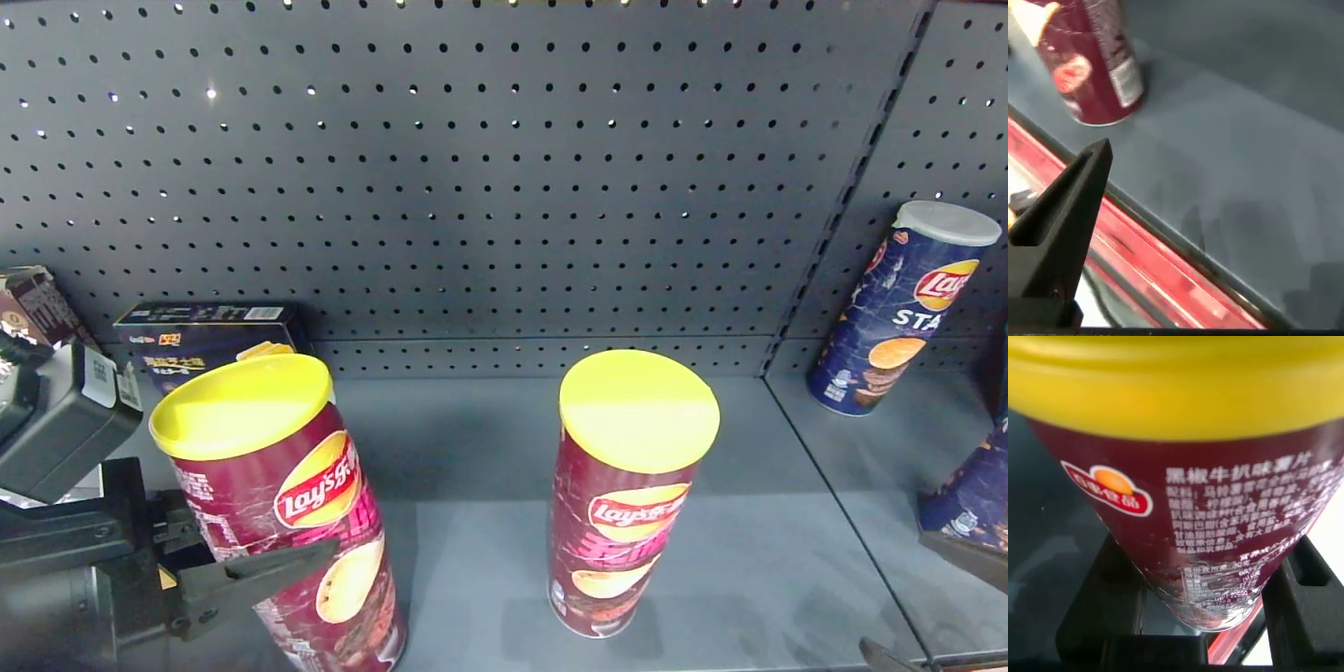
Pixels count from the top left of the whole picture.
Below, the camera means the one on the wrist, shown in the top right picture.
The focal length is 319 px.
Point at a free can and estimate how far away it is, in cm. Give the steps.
Location: (1093, 57)
Edges: (1043, 62), (1122, 17)
Apparent size = √((1122 - 1043)² + (62 - 17)²) = 91 px
Real size ≈ 6.0 cm
Depth = focal length · real size / apparent size = 319 · 6.0 / 91 = 21.0 cm
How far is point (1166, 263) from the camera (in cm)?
20.6
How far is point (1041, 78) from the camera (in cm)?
30.4
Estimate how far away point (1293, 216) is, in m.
0.208
